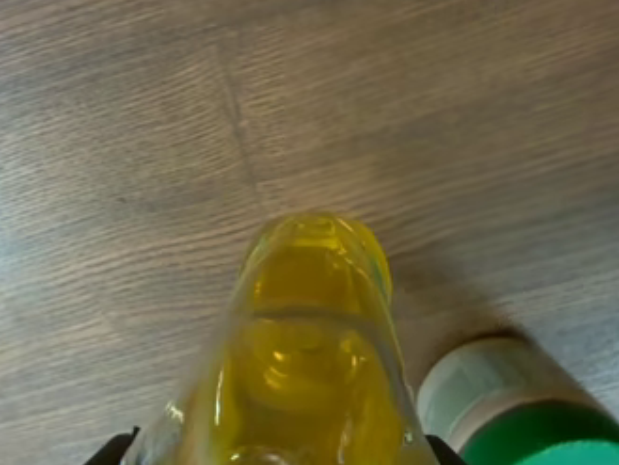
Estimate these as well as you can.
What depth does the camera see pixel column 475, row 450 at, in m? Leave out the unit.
0.20
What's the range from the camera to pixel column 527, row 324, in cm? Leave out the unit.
26
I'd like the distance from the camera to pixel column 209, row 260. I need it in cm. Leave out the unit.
25
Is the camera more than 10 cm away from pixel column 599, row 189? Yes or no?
Yes
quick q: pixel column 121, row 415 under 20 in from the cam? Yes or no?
Yes
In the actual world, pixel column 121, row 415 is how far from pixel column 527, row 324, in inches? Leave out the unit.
7
